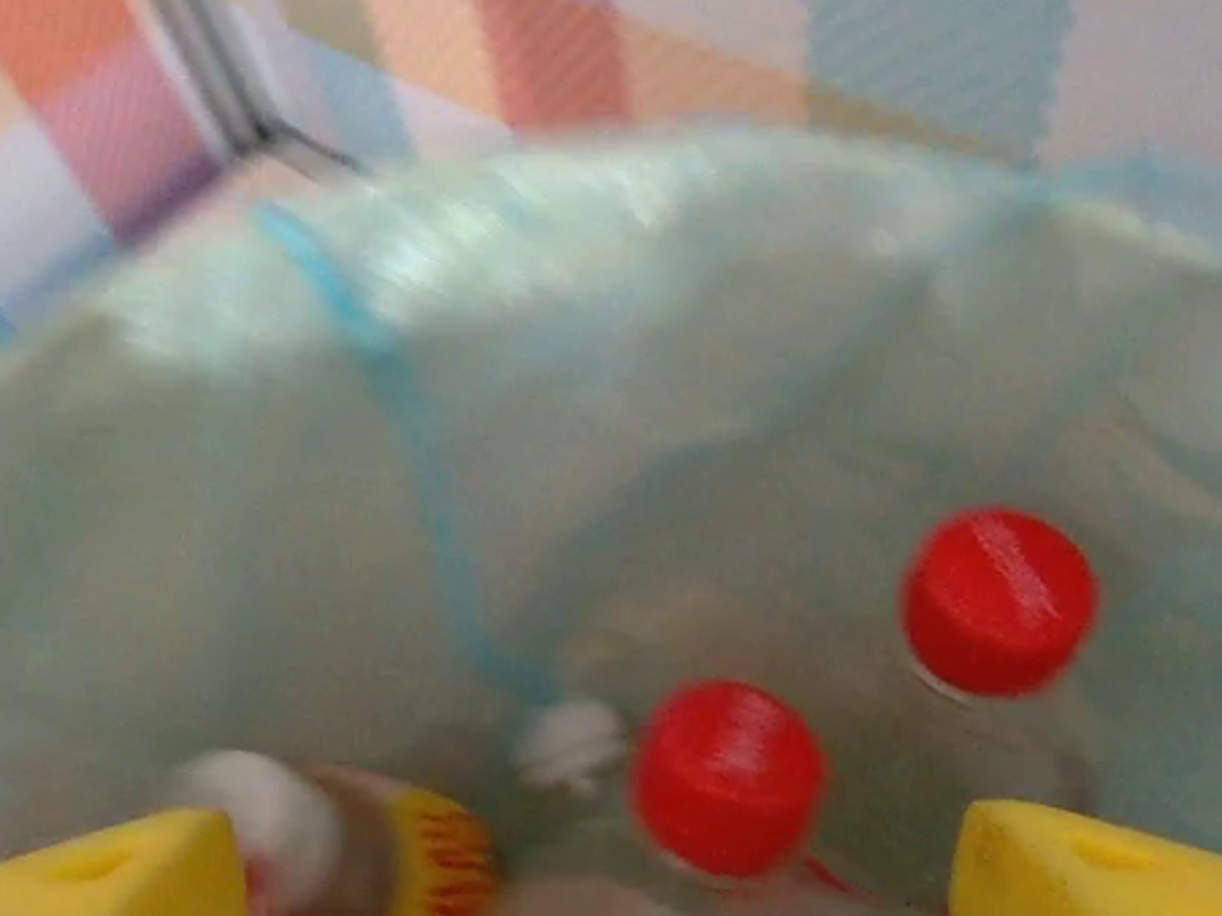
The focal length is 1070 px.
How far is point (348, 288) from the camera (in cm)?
18.5
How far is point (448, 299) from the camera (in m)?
0.189
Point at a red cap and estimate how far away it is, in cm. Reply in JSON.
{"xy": [732, 768], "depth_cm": 17.0}
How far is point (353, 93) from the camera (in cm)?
61.6
